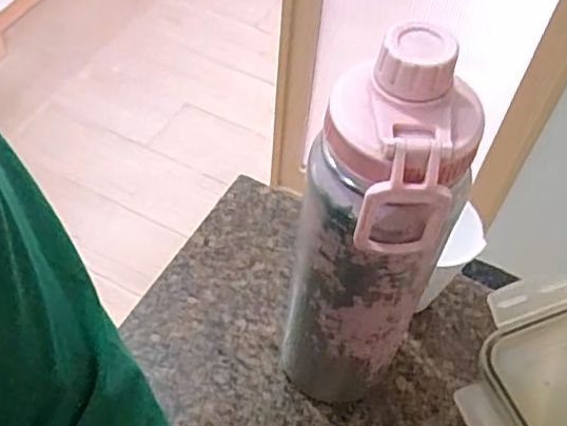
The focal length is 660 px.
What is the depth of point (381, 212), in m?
0.325
